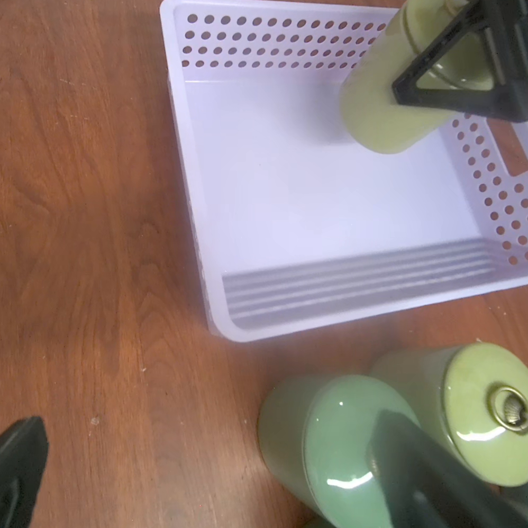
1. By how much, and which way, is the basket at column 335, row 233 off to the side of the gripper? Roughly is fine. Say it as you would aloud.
right one hundred fifteen millimetres
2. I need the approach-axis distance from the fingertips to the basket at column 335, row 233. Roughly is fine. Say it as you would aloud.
two hundred thirty-five millimetres
